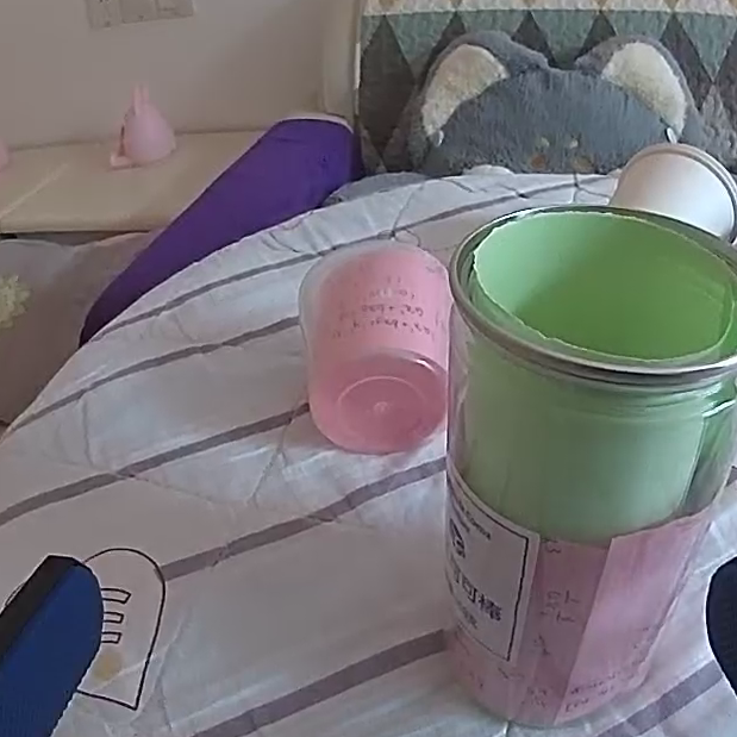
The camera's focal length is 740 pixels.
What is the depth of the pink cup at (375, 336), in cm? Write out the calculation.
Physical size ~ 8.6 cm
Edge pixels: (375, 243), (375, 453)
Size in the image = 453 - 243 = 210 px
Distance from the camera = focal length * physical size / size in the image = 740 * 8.6 / 210 = 30.3 cm
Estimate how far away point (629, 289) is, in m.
0.163
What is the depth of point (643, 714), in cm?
18.8
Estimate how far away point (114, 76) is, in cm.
137.4
